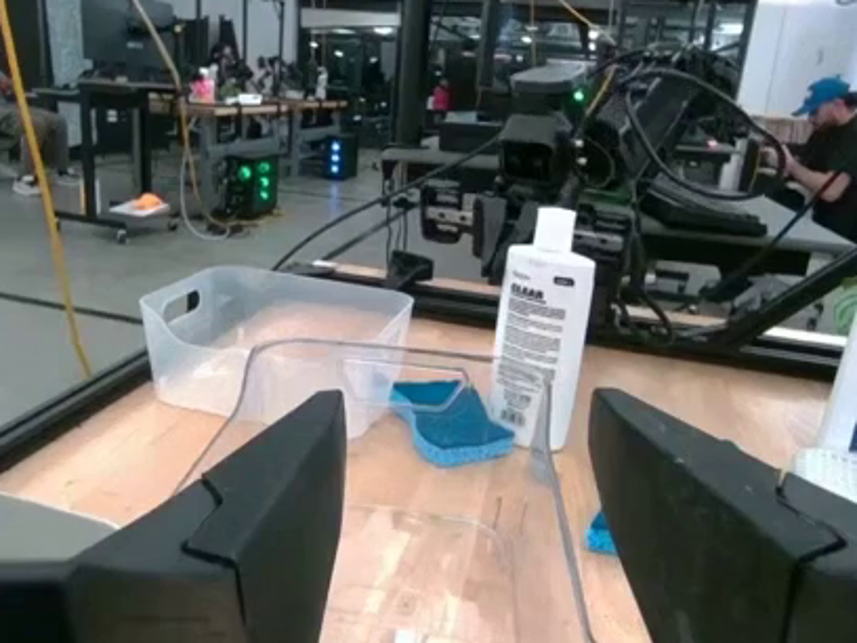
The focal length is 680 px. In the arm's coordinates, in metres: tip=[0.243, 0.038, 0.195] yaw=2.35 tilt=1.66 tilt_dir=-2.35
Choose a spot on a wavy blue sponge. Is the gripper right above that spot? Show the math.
Wavy blue sponge: at (458, 436)
Where the gripper would land: below the picture
Gap right in the picture: about 0.045 m
Gap up in the picture: about 0.362 m
Picture right, in the arm's axes = (cos(yaw), sin(yaw)) = (cos(2.35), sin(2.35)) = (-0.703, 0.711)
Picture up, in the arm's axes = (-sin(yaw), cos(yaw)) = (-0.711, -0.703)
Move = gap right * picture right + gap up * picture up = 0.045 * (-0.703, 0.711) + 0.362 * (-0.711, -0.703) = (-0.289, -0.222) m
Target = tip + move = (0.243, 0.038) + (-0.289, -0.222) = (-0.046, -0.184) m
Length of the move = sqrt((-0.289)^2 + (-0.222)^2) = 0.364 m
Lined up (within 0.02 m)? 0.364 >= 0.02, so no
